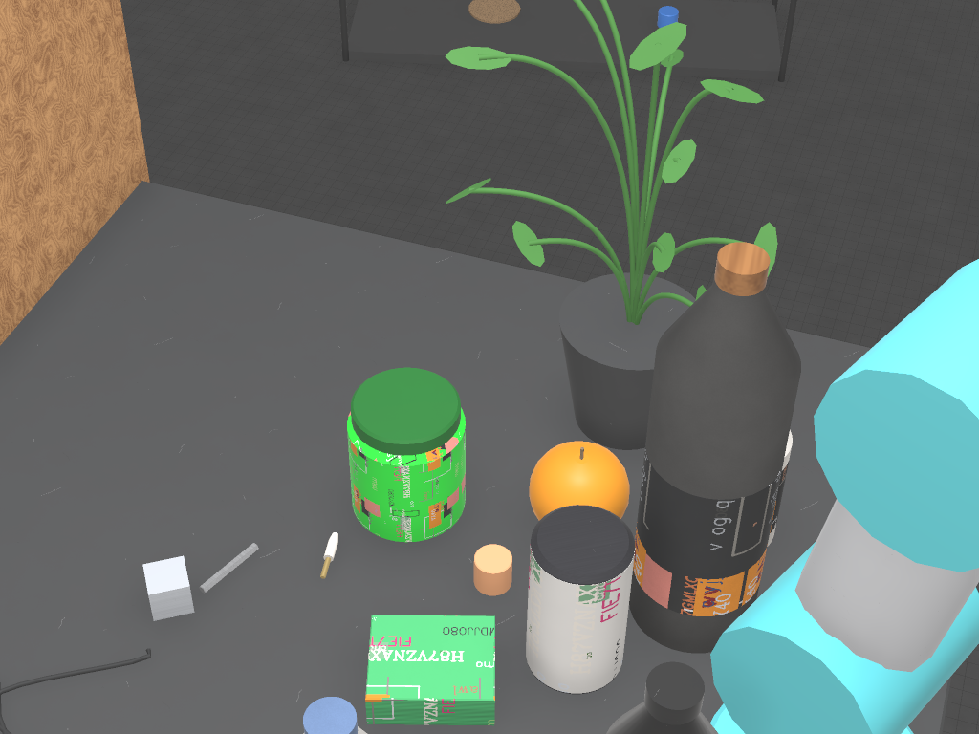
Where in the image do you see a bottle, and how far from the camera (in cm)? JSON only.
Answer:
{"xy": [713, 457], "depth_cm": 97.4}

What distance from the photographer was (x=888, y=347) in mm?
728

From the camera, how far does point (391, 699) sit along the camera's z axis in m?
1.04

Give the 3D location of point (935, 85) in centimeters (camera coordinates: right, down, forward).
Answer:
(76.2, -48.1, 275.9)

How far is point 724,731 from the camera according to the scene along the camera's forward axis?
39.98 inches

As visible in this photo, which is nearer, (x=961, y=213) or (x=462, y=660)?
(x=462, y=660)

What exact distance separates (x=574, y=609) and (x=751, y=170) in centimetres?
166.6

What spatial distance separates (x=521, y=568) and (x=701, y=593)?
0.15 metres

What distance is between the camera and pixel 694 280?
2.37 metres

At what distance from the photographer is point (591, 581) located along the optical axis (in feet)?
3.27

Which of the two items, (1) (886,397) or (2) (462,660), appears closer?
(1) (886,397)

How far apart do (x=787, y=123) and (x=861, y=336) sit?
531 mm

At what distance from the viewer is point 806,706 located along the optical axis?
87.5cm

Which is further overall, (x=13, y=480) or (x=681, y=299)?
(x=13, y=480)

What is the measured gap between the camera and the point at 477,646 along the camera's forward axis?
1.07 m

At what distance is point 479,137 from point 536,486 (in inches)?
61.06

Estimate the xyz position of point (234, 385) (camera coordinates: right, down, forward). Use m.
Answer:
(-0.204, 0.015, 1.293)

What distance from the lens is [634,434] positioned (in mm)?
1229
